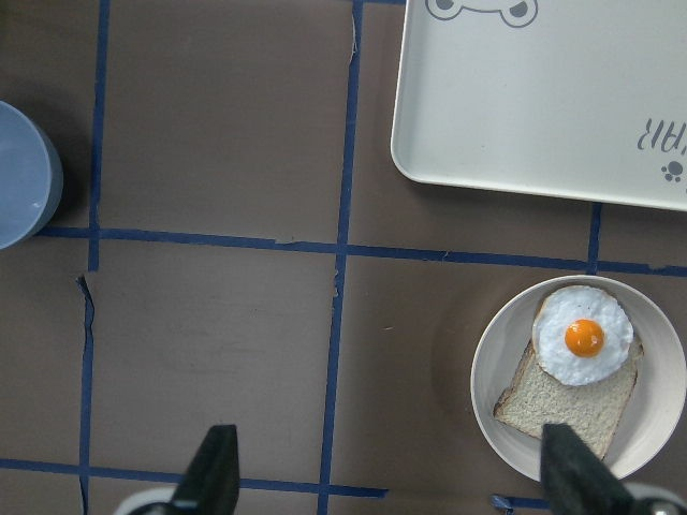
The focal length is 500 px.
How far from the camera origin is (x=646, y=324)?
460 mm

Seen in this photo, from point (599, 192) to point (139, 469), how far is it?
0.522 metres

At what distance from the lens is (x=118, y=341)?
19.19 inches

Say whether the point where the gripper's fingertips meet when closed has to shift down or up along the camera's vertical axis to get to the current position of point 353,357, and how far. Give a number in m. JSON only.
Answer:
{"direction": "down", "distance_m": 0.038}

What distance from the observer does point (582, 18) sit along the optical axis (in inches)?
18.28

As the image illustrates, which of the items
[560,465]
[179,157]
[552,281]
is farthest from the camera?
[179,157]

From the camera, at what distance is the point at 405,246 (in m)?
0.479

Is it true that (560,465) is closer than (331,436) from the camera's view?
Yes

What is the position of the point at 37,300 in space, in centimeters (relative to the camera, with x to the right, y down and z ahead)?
(-30.3, 4.1, 48.7)

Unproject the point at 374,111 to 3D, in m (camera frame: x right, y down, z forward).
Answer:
(0.026, -0.141, 0.473)

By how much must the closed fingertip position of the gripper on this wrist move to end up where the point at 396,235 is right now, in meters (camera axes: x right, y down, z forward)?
(0.036, -0.081, 0.318)

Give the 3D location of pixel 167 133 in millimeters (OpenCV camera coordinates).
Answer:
(-171, -121, 477)

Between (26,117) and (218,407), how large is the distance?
1.035ft

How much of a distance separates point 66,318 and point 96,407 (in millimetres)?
93

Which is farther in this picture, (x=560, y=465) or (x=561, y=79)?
(x=561, y=79)

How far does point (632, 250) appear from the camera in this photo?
18.72 inches

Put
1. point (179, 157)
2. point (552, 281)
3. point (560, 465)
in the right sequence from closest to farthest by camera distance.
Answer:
point (560, 465) < point (552, 281) < point (179, 157)

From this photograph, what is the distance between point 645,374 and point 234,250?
0.410 meters

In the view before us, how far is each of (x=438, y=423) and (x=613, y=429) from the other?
6.32 inches

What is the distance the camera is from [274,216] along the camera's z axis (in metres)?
0.479

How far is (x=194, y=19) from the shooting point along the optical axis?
47.1cm

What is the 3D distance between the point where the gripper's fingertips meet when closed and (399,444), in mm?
352

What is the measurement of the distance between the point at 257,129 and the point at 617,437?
0.452m

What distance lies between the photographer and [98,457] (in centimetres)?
49.3

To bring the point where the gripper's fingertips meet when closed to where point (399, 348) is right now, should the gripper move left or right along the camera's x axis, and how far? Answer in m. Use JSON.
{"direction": "right", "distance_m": 0.039}

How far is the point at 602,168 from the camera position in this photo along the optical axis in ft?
1.543

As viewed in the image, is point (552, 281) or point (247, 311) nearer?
point (552, 281)
